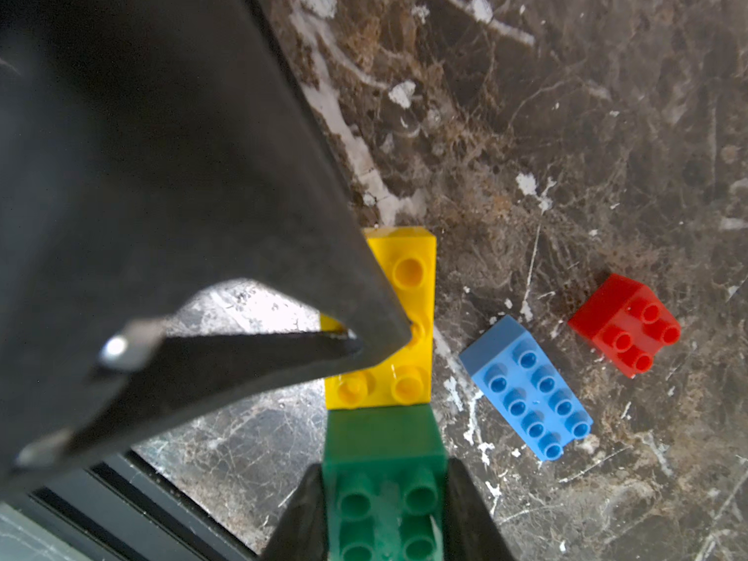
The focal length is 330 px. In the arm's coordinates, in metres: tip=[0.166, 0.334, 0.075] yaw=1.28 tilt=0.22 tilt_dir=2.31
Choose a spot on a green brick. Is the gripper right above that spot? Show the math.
Green brick: pixel (384, 508)
Going straight down, the gripper lands at: (387, 481)
Offset right in the picture ~ -0.002 m
Offset up in the picture ~ 0.002 m
Picture right, in the arm's axes = (cos(yaw), sin(yaw)) = (cos(1.28), sin(1.28)) = (0.287, 0.958)
Picture up, in the arm's axes = (-sin(yaw), cos(yaw)) = (-0.958, 0.287)
Move = offset right * picture right + offset up * picture up = -0.002 * (0.287, 0.958) + 0.002 * (-0.958, 0.287) = (-0.002, -0.001) m
Goal = tip + move = (0.166, 0.334) + (-0.002, -0.001) = (0.164, 0.333) m
Distance to move = sqrt((-0.002)**2 + (-0.001)**2) = 0.002 m
Lined up (within 0.02 m)? 0.002 < 0.02, so yes
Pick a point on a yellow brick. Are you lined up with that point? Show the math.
Yellow brick: pixel (413, 274)
Going straight down, the gripper lands at: (387, 481)
Offset right in the picture ~ 0.007 m
Offset up in the picture ~ 0.055 m
Picture right, in the arm's axes = (cos(yaw), sin(yaw)) = (cos(1.28), sin(1.28)) = (0.287, 0.958)
Picture up, in the arm's axes = (-sin(yaw), cos(yaw)) = (-0.958, 0.287)
Move = offset right * picture right + offset up * picture up = 0.007 * (0.287, 0.958) + 0.055 * (-0.958, 0.287) = (-0.051, 0.022) m
Goal = tip + move = (0.166, 0.334) + (-0.051, 0.022) = (0.115, 0.356) m
Distance to move = sqrt((-0.051)**2 + 0.022**2) = 0.056 m
Lined up (within 0.02 m)? 0.056 >= 0.02, so no
